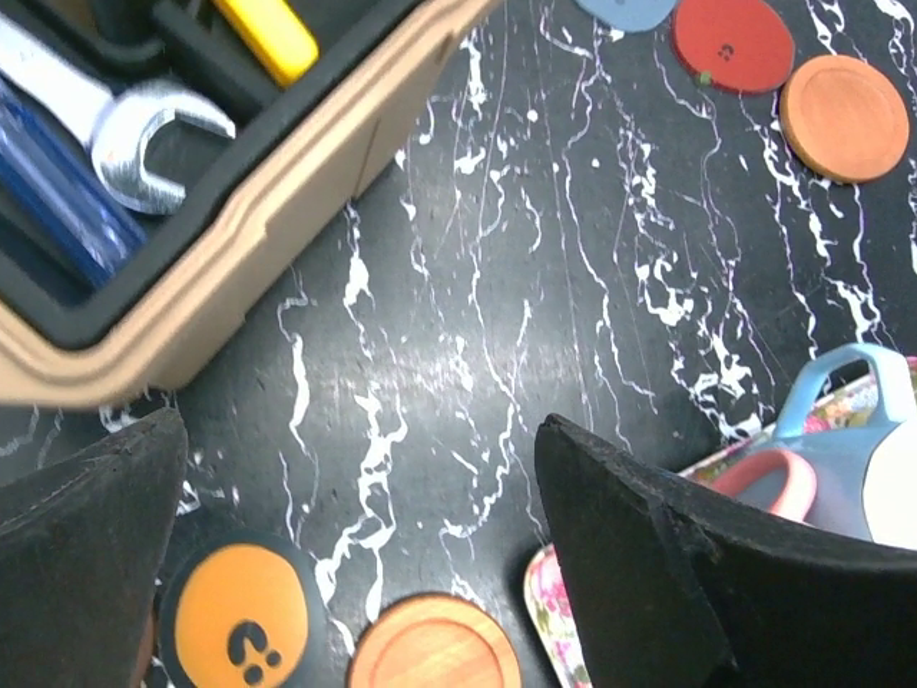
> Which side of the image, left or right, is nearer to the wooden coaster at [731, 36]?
right
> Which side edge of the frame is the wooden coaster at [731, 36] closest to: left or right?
right
